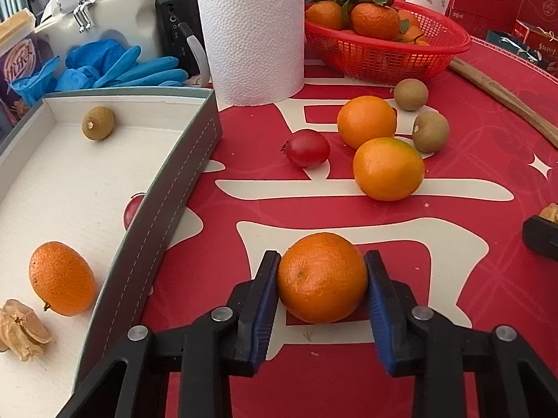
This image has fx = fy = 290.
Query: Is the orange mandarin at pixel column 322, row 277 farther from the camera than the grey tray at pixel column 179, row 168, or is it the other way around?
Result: The grey tray
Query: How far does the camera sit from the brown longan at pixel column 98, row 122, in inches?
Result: 6.3 in
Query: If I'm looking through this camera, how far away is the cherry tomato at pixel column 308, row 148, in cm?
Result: 15.5 cm
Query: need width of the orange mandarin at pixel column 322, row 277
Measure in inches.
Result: 1.3 in
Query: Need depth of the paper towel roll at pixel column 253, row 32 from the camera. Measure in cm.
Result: 16.3 cm
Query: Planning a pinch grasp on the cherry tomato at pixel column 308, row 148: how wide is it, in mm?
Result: 24 mm
